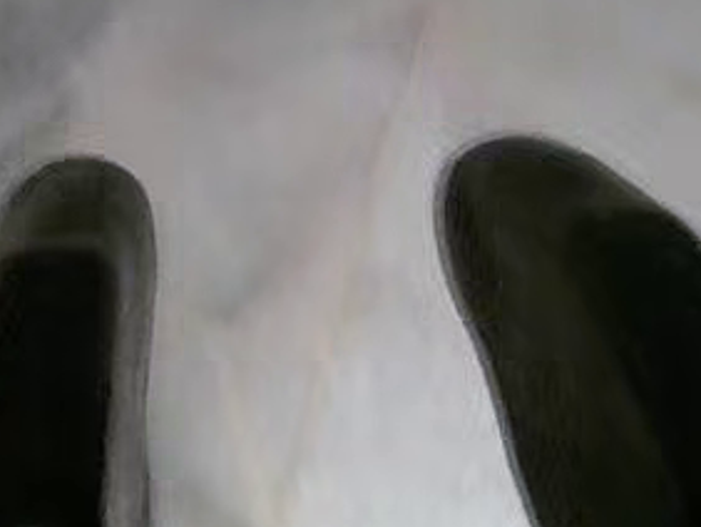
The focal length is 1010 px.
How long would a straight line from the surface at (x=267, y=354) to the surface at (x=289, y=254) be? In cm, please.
6.3
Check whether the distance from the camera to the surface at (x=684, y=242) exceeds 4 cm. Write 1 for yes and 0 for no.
1
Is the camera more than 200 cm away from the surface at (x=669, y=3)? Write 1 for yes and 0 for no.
0
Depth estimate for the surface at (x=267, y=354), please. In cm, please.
63.6
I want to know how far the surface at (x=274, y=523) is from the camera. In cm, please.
63.3
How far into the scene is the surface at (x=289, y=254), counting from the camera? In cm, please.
64.1
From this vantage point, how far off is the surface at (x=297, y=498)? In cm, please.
63.6
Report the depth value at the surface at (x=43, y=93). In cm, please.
62.0
